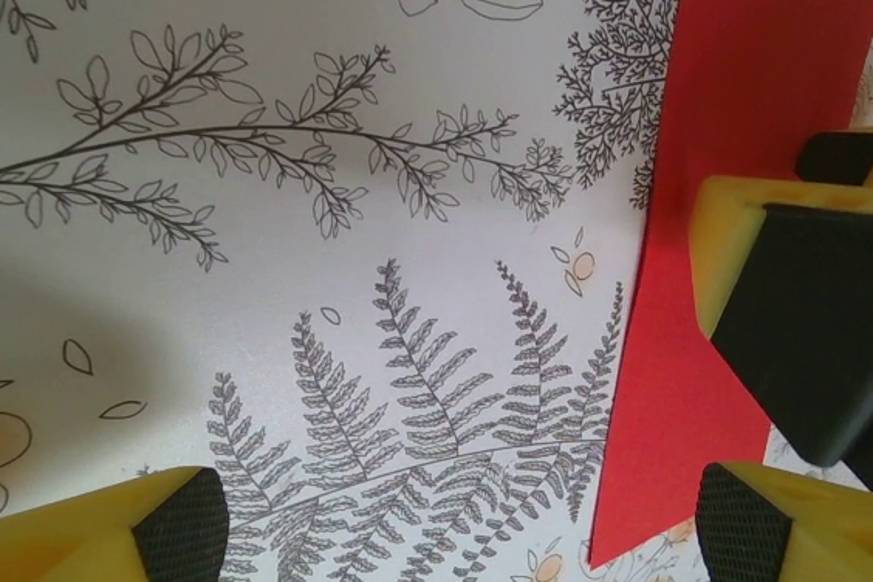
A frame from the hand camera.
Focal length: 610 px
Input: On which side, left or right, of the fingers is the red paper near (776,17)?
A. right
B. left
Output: A. right
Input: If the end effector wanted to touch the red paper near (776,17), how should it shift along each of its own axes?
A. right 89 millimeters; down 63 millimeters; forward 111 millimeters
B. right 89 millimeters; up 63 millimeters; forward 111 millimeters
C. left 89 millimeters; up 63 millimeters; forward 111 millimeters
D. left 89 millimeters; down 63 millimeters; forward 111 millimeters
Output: B. right 89 millimeters; up 63 millimeters; forward 111 millimeters
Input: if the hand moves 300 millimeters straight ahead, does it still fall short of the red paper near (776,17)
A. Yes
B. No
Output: B. No
